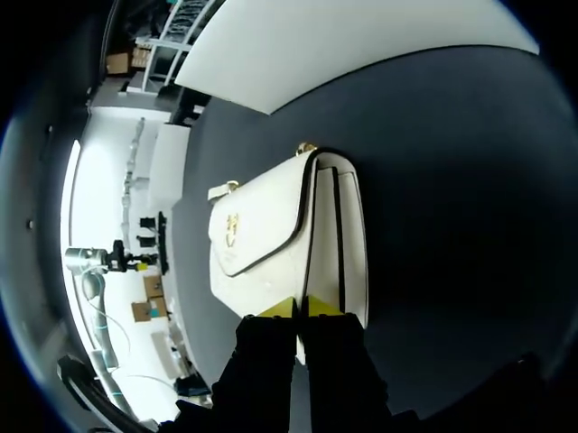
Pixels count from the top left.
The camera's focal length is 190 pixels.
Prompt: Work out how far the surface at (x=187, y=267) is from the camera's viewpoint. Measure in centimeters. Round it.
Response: 57

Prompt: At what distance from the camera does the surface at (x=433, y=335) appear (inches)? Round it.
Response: 4

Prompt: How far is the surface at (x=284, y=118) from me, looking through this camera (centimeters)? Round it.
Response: 22

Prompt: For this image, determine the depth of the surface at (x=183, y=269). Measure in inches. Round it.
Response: 24

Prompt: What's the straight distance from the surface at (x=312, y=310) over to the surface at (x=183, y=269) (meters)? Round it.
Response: 0.70

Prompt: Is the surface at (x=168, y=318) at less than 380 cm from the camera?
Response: Yes.

